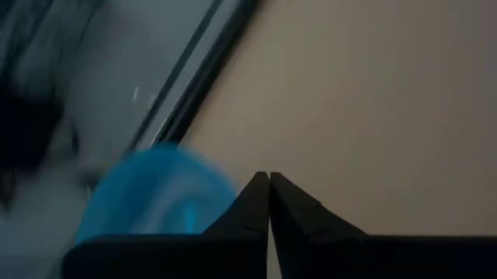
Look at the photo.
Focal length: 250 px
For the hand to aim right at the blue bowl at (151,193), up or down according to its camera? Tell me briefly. Down from the camera's view.
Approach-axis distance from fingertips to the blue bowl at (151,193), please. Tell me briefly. 0.145 m.
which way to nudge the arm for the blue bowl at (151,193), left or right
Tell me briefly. From what I can see, left.
